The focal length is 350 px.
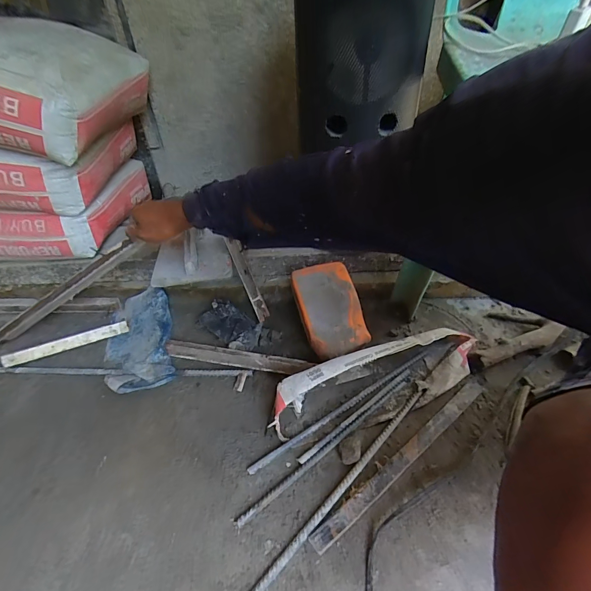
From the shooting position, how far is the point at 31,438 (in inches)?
21.96

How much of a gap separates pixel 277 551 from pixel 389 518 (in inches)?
5.99

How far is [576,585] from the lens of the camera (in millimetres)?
174

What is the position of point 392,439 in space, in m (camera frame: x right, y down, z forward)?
(0.152, 0.225, 0.555)

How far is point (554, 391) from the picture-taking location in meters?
0.31

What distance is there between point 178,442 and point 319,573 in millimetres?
270

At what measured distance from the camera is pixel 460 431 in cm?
57.2

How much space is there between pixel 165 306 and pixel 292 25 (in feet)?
2.17

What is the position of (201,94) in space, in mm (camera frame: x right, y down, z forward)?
(-209, -444, 783)

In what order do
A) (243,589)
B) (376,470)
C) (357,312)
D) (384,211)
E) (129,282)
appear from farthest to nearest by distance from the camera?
1. (129,282)
2. (357,312)
3. (376,470)
4. (243,589)
5. (384,211)

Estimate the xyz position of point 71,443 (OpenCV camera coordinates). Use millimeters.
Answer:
(-351, 232, 556)

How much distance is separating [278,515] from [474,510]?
268mm

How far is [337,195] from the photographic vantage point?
0.36m

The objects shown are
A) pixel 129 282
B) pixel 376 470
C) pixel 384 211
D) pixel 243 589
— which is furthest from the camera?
pixel 129 282

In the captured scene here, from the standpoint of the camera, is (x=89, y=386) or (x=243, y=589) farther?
(x=89, y=386)

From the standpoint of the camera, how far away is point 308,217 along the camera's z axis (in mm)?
420

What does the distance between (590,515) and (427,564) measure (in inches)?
12.92

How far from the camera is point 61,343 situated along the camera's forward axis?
66.0cm

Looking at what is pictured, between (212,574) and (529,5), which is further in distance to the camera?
(529,5)

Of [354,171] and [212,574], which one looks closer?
[354,171]

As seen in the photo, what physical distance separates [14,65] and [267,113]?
479 millimetres

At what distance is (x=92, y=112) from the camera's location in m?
0.54

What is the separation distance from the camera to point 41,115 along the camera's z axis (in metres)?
0.50
